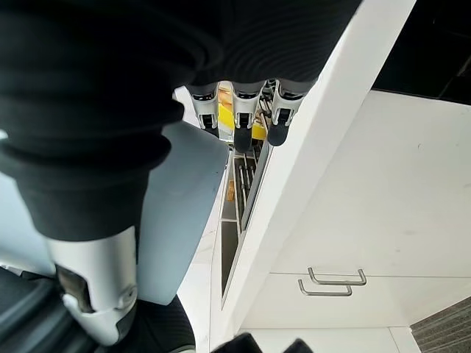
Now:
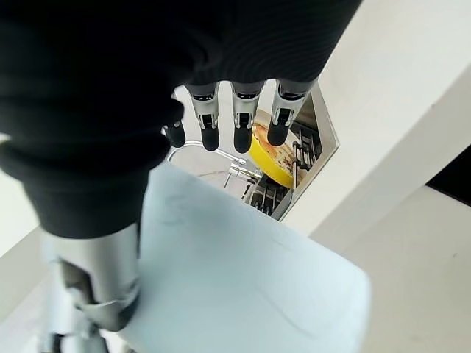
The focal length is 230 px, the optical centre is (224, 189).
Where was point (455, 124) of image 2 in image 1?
[381, 31]
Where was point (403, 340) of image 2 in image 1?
[400, 236]
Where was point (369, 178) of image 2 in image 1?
[326, 104]
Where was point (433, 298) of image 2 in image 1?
[412, 191]
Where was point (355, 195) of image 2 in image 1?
[319, 124]
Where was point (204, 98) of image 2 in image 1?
on the gripper
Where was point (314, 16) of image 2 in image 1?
on the gripper
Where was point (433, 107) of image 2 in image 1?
[359, 22]
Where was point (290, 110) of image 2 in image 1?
on the gripper
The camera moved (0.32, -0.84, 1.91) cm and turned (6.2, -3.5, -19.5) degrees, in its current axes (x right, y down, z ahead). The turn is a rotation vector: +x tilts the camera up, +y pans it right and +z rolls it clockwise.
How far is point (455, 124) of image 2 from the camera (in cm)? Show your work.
In image 1: (381, 31)
Lens distortion: small
With the camera's turn undone = (381, 31) rotated by (-6.2, 3.5, 19.5) degrees = (433, 120)
Parallax in x = 433 - 455 = -22 px
Pixels from centre = 433 - 224 = 209 px
Depth = (focal length · move right - pixels from centre · move ahead) / parallax = (230 · 0.32 - 209 · 1.91) / (-22) = (73.6 - 399.19) / (-22) = -325.59 / (-22) = 14.8 cm
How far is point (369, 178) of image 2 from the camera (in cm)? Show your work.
In image 1: (326, 104)
Lens distortion: small
With the camera's turn undone = (326, 104) rotated by (-6.2, 3.5, 19.5) degrees = (359, 170)
Parallax in x = 359 - 369 = -10 px
Pixels from centre = 359 - 224 = 135 px
Depth = (focal length · move right - pixels from centre · move ahead) / parallax = (230 · 0.32 - 135 · 1.91) / (-10) = (73.6 - 257.85) / (-10) = -184.25 / (-10) = 18.4 cm
